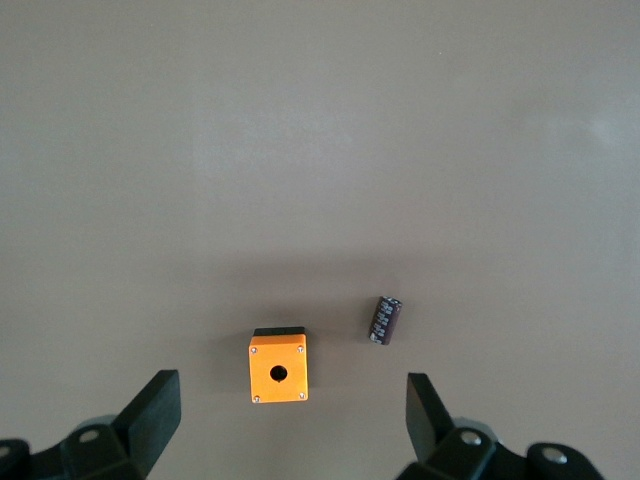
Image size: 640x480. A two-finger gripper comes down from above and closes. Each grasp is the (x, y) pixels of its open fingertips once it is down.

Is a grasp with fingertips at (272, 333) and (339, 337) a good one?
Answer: No

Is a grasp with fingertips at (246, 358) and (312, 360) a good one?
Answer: Yes

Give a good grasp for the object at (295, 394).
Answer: [[245, 363], [313, 361]]

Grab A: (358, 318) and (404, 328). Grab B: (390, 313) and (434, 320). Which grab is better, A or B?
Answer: A

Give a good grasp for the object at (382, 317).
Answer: [[367, 313], [399, 322]]

